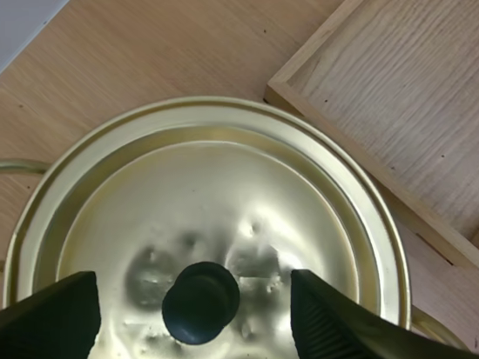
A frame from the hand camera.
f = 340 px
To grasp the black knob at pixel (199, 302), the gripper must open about 2.5 cm.
